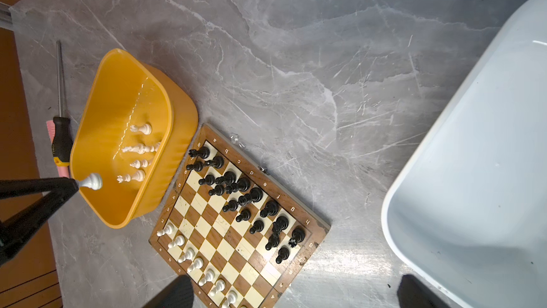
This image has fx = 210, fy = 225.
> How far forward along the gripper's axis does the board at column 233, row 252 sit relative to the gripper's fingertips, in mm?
I'd say 176 millimetres.
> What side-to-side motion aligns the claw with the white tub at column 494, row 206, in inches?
For the white tub at column 494, row 206: 8.5 inches to the right.
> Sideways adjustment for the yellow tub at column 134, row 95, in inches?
Approximately 11.0 inches to the left.
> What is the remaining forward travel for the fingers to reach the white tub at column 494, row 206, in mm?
Approximately 120 millimetres.
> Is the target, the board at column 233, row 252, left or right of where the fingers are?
Left!
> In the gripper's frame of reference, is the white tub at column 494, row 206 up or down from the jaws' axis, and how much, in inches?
The gripper's vertical error to the white tub at column 494, row 206, expressed in its own frame, is 2.1 inches down.
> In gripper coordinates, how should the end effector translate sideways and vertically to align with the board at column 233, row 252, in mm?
The alignment correction needed for the board at column 233, row 252 in the gripper frame is 92 millimetres to the left and 175 millimetres down.
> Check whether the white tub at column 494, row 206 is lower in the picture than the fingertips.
No.
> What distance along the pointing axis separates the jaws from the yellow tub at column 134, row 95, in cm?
That'd be 32.9 centimetres.
